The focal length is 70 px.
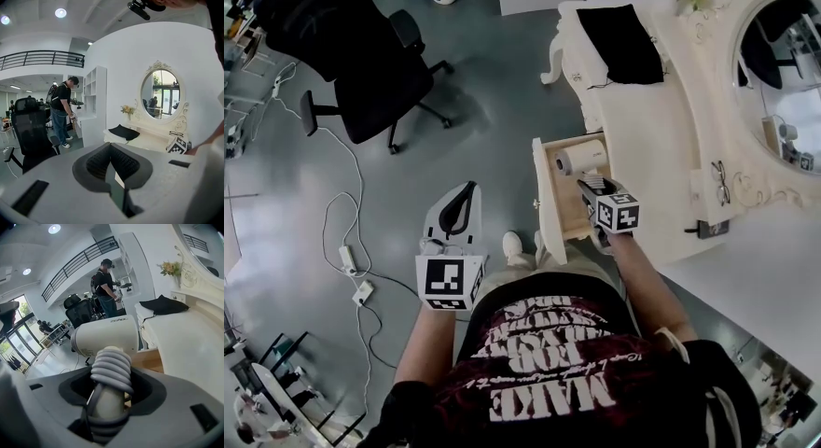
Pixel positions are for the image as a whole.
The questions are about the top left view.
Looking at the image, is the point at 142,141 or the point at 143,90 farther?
the point at 143,90

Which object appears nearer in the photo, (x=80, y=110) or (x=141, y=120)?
(x=141, y=120)

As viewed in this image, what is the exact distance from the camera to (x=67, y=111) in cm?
113.5

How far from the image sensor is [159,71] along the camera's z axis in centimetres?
58.1

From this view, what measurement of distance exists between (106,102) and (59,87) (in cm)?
105.9

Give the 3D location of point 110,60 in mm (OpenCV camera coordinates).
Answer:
(-10, -1122, 1205)

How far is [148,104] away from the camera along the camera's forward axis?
768 millimetres

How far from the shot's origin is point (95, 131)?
139.5cm

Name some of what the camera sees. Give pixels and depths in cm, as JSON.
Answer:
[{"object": "person", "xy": [62, 112], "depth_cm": 121.7}]

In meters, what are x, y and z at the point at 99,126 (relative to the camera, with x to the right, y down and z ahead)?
(-0.287, 0.320, 1.437)

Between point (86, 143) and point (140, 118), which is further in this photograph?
point (86, 143)

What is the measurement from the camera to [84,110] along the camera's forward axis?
6.890ft

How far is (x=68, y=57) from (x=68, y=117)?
3.012 metres

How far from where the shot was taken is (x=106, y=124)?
1.529 metres

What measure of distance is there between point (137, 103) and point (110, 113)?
658mm

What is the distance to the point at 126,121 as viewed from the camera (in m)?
0.980

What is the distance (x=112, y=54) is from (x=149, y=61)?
90.1cm

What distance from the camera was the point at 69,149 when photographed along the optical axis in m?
1.239
